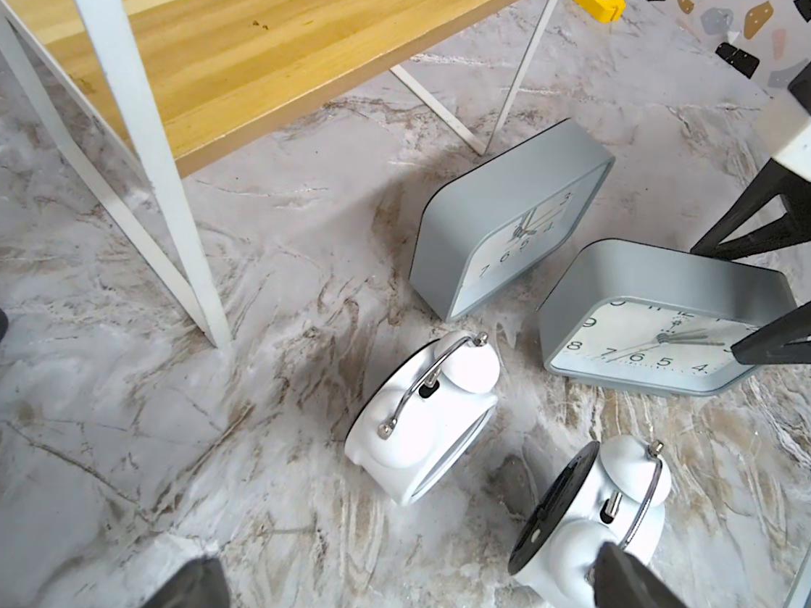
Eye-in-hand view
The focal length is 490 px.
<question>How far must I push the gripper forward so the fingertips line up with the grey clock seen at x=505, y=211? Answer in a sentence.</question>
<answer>The gripper's remaining advance to be level with the grey clock seen at x=505, y=211 is 22.1 centimeters.</answer>
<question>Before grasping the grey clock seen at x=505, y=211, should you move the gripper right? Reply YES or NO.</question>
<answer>YES</answer>
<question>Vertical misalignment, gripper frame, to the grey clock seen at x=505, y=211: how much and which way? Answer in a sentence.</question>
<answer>Relative to where the jaws point in the wrist view, the grey clock seen at x=505, y=211 is 0.2 centimeters up.</answer>
